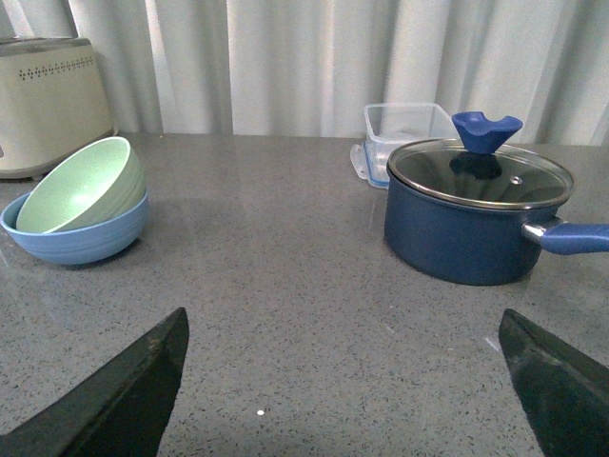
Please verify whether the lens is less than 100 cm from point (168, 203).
yes
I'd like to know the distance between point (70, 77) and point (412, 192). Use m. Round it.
0.60
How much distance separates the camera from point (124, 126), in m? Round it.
0.80
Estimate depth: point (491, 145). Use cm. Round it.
35
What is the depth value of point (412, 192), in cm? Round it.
34
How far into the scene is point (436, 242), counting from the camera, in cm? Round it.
35
